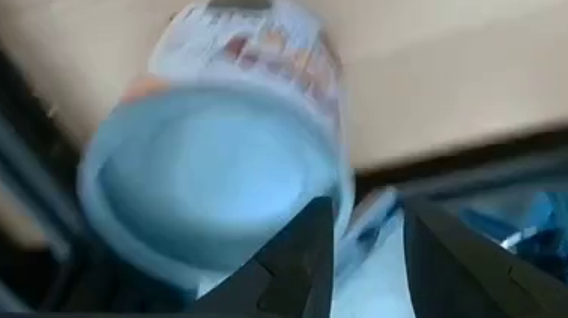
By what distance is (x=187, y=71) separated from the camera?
4.21 inches

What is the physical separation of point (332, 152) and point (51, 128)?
0.122 metres

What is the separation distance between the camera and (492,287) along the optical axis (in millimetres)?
64

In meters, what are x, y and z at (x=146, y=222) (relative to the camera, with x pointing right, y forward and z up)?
(-0.035, 0.130, -0.016)

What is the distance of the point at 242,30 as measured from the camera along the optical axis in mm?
121

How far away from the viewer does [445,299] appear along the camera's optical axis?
7.6cm

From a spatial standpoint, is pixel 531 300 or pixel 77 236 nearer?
pixel 531 300

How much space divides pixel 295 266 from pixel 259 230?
6.1 centimetres

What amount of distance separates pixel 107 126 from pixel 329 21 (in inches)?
3.09

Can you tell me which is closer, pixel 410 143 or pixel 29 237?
pixel 410 143

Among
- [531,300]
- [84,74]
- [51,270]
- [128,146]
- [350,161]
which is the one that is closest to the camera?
[531,300]

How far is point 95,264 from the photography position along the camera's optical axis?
19.0 centimetres

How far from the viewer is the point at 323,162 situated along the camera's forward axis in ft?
0.364

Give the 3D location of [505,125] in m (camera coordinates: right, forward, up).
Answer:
(0.083, 0.176, 0.013)

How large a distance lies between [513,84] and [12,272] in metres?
0.209

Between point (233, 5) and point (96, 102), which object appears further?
point (96, 102)

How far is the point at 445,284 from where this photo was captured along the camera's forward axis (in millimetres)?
76

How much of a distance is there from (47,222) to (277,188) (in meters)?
0.111

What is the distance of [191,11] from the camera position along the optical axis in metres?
0.138

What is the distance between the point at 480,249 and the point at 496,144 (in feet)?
0.390

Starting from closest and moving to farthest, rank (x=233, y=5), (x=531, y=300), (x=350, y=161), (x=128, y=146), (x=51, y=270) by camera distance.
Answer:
(x=531, y=300) → (x=128, y=146) → (x=233, y=5) → (x=350, y=161) → (x=51, y=270)

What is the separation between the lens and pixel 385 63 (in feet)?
0.530

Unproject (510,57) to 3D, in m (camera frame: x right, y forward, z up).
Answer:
(0.076, 0.157, 0.034)
